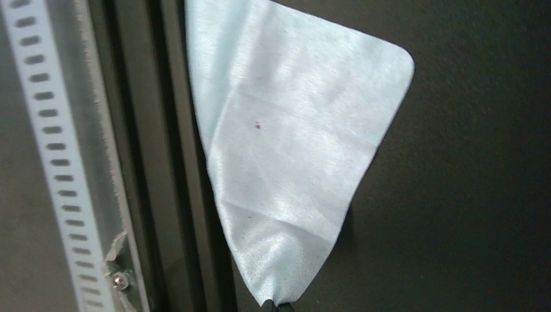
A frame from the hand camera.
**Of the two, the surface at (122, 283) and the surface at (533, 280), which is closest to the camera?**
That's the surface at (533, 280).

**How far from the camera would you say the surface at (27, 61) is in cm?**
Depth: 17.6 cm.

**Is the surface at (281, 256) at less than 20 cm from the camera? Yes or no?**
yes

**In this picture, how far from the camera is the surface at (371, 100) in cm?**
The surface at (371, 100) sits about 11.6 cm away.

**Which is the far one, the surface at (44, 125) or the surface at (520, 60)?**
It would be the surface at (44, 125).

